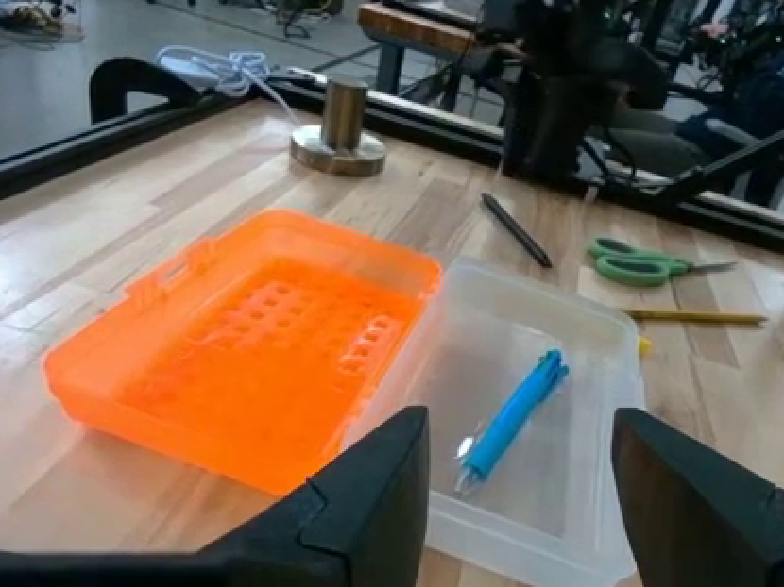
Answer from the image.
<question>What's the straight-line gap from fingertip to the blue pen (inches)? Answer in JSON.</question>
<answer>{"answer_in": 10.2}</answer>
